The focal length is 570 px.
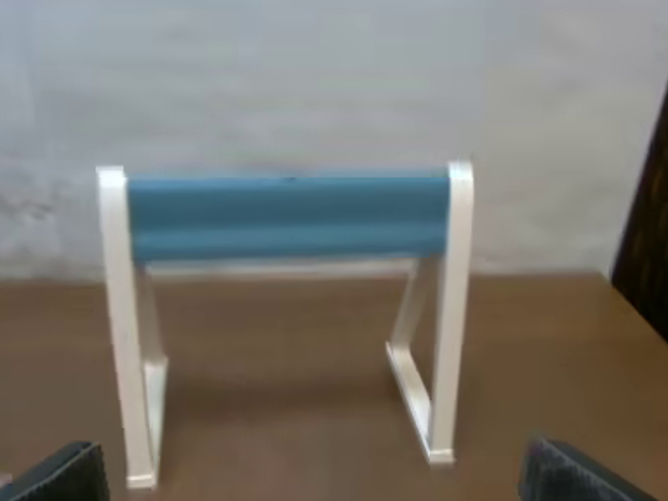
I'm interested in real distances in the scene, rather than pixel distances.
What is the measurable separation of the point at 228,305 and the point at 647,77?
2.059 feet

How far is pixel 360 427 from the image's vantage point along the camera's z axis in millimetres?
598

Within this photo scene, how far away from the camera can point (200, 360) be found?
26.19 inches

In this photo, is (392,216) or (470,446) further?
(470,446)

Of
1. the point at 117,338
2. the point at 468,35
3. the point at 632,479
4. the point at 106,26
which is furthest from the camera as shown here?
the point at 468,35

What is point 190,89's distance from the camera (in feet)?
2.27

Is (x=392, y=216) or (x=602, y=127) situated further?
(x=602, y=127)

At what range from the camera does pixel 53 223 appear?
74.3cm

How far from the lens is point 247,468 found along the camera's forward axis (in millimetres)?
543

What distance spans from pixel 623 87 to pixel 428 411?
50.2 centimetres

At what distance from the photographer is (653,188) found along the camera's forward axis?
0.86 m

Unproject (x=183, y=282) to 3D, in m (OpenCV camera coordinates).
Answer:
(-0.212, 0.046, 0.795)

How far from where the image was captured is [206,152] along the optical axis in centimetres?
73.1

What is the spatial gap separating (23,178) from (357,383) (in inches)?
19.27

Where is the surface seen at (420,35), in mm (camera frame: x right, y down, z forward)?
(103, -259, 701)

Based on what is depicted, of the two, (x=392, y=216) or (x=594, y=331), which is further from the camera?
(x=594, y=331)

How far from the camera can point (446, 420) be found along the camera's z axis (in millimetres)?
541

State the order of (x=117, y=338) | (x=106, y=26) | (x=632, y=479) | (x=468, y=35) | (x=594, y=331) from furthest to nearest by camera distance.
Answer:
(x=594, y=331)
(x=468, y=35)
(x=106, y=26)
(x=632, y=479)
(x=117, y=338)

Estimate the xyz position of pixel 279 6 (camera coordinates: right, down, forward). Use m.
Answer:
(-0.064, -0.282, 0.666)

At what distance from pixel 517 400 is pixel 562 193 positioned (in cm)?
33.4

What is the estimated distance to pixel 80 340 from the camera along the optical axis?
0.68 meters

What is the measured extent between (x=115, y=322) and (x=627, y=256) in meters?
0.79

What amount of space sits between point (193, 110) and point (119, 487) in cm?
43.8
